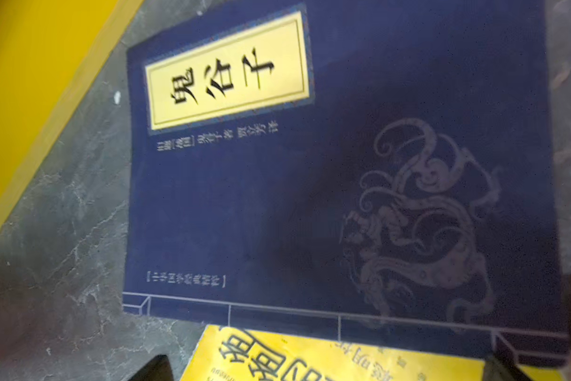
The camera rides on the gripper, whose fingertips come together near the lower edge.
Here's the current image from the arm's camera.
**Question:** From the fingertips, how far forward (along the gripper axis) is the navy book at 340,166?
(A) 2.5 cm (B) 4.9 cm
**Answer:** B

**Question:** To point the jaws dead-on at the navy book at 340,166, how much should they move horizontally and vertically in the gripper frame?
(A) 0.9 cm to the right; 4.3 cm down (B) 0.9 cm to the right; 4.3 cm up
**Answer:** B

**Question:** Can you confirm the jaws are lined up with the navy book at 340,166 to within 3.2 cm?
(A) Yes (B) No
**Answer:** B

